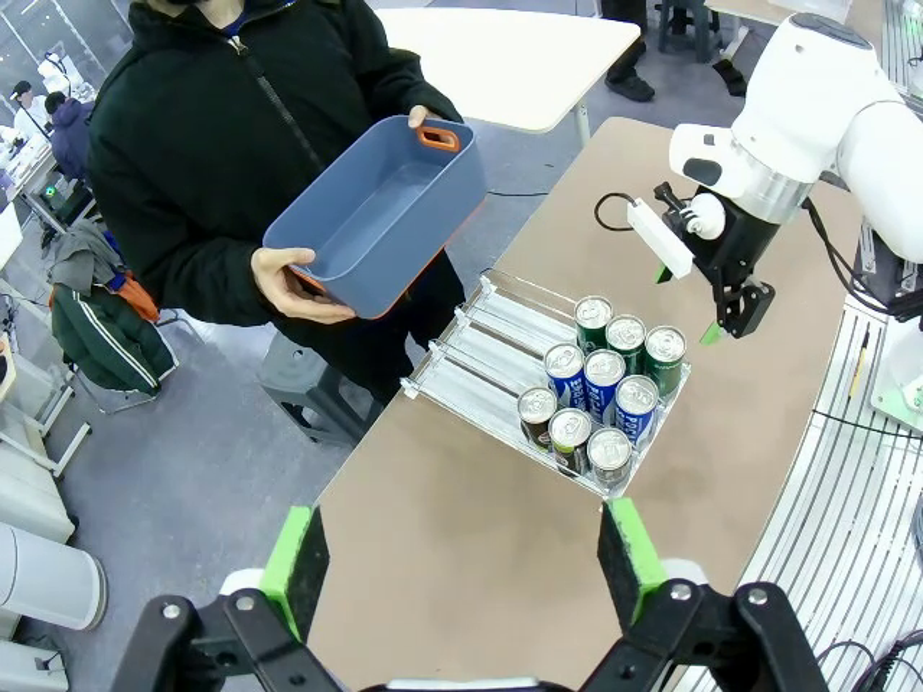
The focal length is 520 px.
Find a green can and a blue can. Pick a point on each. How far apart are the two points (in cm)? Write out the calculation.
Green can: pixel (665, 345), depth ≈ 61.2 cm
Blue can: pixel (566, 359), depth ≈ 64.4 cm
Offset across the image ≈ 12.3 cm
Depth offset = 64.4 - 61.2 = 3.2 cm
Straight-line distance = √(offset across the image² + depth offset²) = √(12.3² + 3.2²) = 12.7 cm
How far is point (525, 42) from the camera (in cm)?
133.0
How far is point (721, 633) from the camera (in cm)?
8.6
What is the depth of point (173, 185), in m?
0.61
